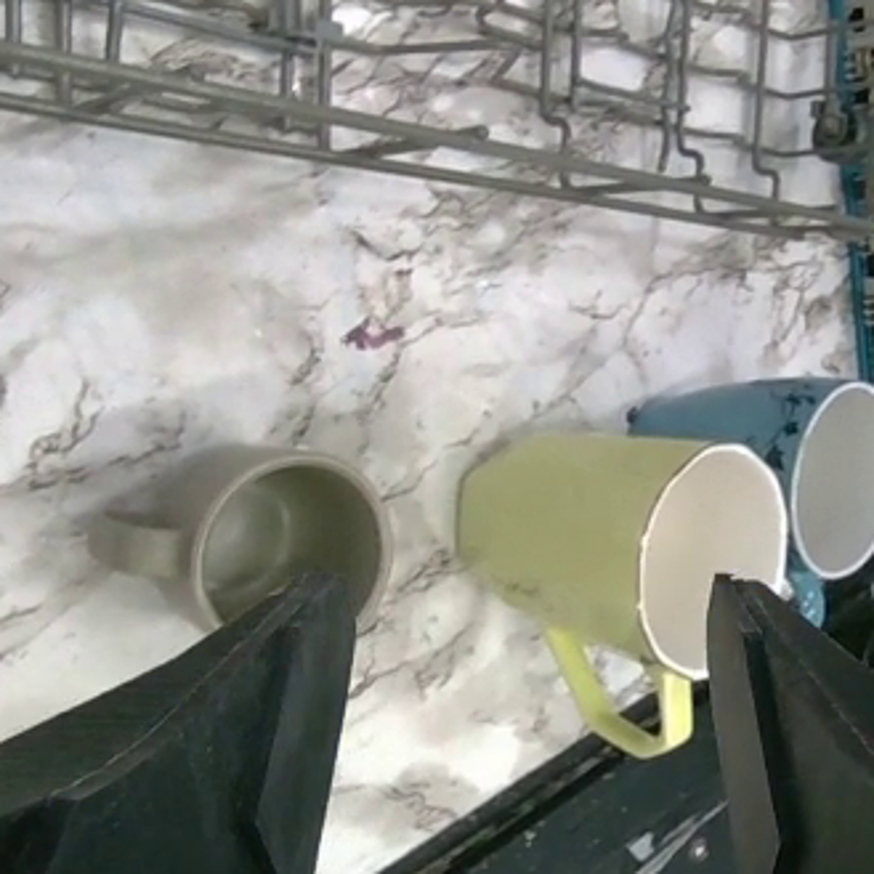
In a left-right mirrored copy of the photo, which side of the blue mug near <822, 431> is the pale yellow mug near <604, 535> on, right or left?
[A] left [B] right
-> [B] right
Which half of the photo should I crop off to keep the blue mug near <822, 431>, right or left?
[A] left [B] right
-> [A] left
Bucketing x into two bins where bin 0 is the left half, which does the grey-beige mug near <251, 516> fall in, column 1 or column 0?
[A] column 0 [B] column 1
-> [A] column 0
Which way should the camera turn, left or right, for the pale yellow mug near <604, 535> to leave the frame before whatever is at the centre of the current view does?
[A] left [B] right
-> [A] left
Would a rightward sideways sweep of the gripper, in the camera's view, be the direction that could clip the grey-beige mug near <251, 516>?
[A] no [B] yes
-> [A] no
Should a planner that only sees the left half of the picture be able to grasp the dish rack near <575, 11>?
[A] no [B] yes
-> [A] no
